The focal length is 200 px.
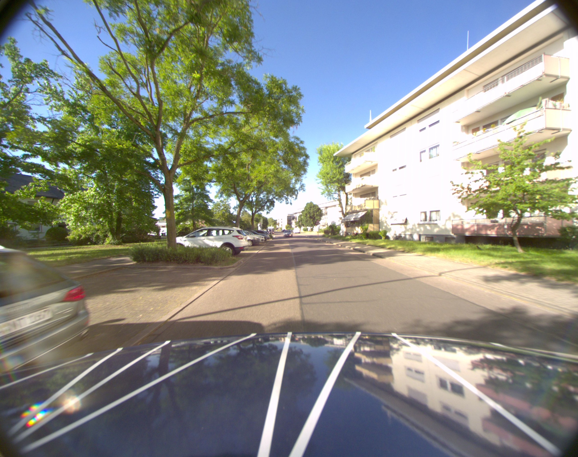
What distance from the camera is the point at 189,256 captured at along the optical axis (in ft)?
28.2

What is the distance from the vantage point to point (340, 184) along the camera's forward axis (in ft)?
102

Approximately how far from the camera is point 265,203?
35.2 m

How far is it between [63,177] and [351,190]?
86.4 feet

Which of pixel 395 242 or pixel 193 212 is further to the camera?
pixel 193 212

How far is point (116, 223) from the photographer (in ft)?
64.7

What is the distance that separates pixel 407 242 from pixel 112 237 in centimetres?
2714

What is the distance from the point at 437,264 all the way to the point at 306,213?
6736 centimetres

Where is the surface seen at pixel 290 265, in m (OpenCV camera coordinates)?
(0.02, 1.55, 9.19)

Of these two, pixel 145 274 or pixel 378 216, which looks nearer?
pixel 145 274

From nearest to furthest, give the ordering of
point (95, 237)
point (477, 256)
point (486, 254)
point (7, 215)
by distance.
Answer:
point (477, 256) < point (486, 254) < point (7, 215) < point (95, 237)

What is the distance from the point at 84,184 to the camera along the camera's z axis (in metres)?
17.8

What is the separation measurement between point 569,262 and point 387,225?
15597 mm

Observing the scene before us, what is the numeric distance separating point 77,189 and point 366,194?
28.5m

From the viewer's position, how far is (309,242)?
2438 centimetres

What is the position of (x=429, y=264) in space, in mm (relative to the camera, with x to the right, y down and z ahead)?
(5875, 1416, 8530)

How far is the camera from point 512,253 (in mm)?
9791

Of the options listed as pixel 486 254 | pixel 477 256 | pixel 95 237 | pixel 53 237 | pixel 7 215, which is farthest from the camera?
pixel 53 237

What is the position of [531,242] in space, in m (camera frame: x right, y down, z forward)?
(14.57, 0.73, 12.24)

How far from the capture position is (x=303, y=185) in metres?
18.2

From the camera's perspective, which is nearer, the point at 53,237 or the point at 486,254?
the point at 486,254

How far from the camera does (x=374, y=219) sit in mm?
23465

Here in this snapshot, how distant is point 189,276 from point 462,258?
11.2 meters
